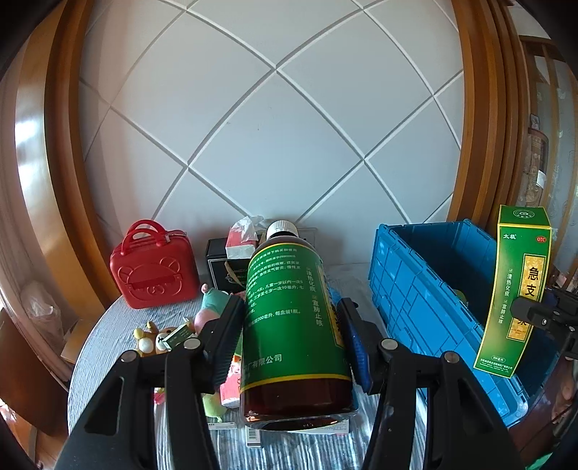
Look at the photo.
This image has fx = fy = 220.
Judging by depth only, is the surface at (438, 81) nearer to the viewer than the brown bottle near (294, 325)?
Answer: Nope.
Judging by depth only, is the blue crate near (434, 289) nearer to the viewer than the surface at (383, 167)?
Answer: Yep.
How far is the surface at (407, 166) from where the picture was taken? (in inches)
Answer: 28.3 in.
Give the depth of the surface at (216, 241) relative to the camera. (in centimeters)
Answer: 73.4 cm.
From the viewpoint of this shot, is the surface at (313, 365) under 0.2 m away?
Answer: Yep.
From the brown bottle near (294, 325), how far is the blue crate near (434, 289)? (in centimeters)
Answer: 39.3 cm.
